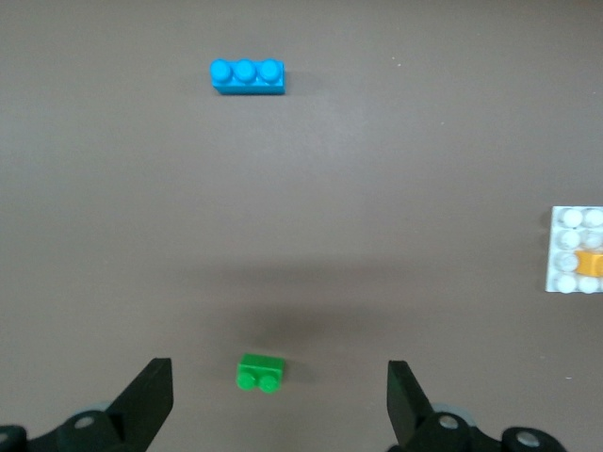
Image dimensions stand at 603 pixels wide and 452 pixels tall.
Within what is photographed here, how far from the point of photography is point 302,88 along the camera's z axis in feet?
1.662

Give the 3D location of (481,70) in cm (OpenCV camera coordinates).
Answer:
(24.3, -22.0, 49.7)

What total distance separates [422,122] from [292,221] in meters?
0.230

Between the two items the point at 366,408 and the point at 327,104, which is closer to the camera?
the point at 327,104

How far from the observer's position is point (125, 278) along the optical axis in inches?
21.67

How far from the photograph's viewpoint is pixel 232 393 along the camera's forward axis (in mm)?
571

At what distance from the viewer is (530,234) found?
1.727 feet

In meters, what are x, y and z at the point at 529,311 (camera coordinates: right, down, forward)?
(0.337, 0.121, 0.541)

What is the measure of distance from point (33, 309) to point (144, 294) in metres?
0.179

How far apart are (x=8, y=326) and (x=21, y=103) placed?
0.340 m

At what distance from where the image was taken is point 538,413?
562mm

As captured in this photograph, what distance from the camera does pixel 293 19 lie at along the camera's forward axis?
1.623 ft

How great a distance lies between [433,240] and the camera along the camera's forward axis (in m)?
0.530

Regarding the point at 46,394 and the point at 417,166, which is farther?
the point at 46,394

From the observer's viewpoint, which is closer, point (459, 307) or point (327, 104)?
point (327, 104)

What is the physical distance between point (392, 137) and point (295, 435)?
18.96 inches

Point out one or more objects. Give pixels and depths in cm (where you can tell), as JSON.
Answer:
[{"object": "green brick", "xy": [259, 372], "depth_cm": 52.8}, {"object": "yellow block", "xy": [591, 263]}, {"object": "blue brick", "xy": [247, 76], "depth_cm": 47.5}]

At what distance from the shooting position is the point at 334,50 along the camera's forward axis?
1.636ft
